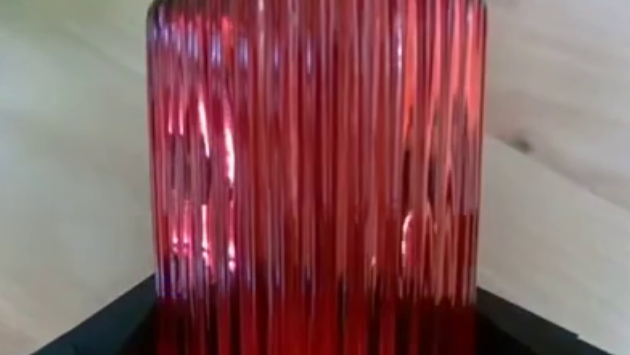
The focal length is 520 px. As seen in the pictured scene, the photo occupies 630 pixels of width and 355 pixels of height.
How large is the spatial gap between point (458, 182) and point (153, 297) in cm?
5.2

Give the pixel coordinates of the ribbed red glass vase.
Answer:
(315, 212)

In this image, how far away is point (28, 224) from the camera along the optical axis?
0.11 m

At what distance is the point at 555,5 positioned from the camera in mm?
104

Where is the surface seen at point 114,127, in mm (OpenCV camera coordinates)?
(-44, -11, 110)

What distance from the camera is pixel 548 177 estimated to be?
0.11 metres

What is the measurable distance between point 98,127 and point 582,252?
0.338 feet

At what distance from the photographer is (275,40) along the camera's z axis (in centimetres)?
6.6

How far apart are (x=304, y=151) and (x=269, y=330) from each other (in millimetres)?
24

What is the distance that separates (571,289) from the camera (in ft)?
0.36

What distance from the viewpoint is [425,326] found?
0.07 m

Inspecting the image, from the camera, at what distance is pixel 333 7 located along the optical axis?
2.61 inches

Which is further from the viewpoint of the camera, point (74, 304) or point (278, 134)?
point (74, 304)

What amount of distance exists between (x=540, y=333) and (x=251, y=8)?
6.2cm

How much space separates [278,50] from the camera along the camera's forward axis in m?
0.07

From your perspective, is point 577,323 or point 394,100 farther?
point 577,323

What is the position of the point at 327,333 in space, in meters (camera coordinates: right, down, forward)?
(0.001, 0.020, 0.067)
